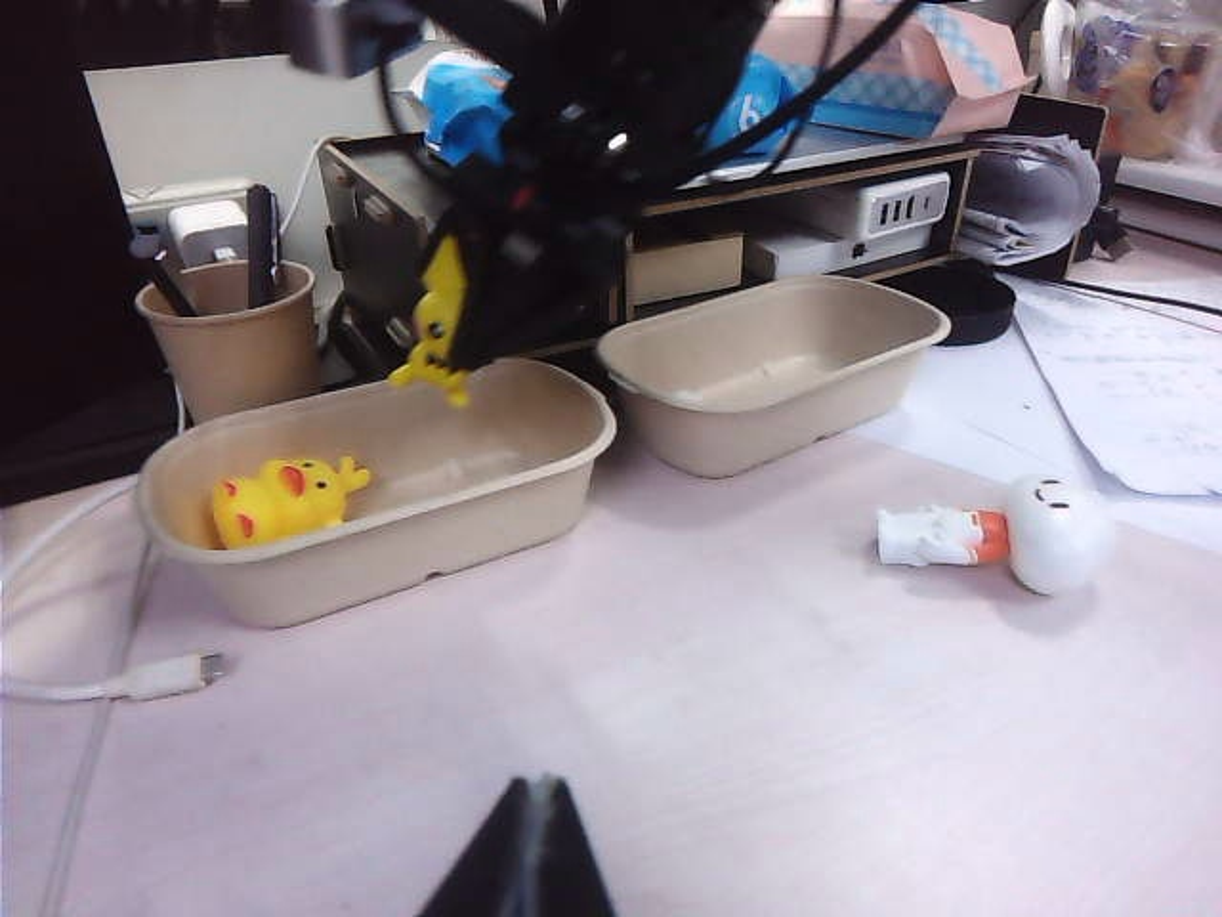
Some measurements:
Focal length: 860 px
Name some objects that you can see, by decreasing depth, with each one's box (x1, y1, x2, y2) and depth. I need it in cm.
black round lid: [882, 262, 1016, 346], 54.6 cm
white power strip: [771, 172, 951, 243], 51.9 cm
white power strip: [122, 178, 254, 245], 49.5 cm
beige plastic tray: [598, 277, 951, 478], 49.4 cm
pink tissue box: [756, 0, 1029, 138], 48.9 cm
white paper sheet: [1006, 277, 1222, 495], 48.6 cm
beige plastic tray: [137, 359, 615, 627], 41.6 cm
black pen: [246, 183, 279, 308], 40.7 cm
brown paper cup: [136, 262, 321, 422], 37.2 cm
black pen: [130, 235, 199, 317], 35.3 cm
white figurine toy: [876, 476, 1115, 594], 32.1 cm
white USB cable: [0, 386, 225, 703], 30.3 cm

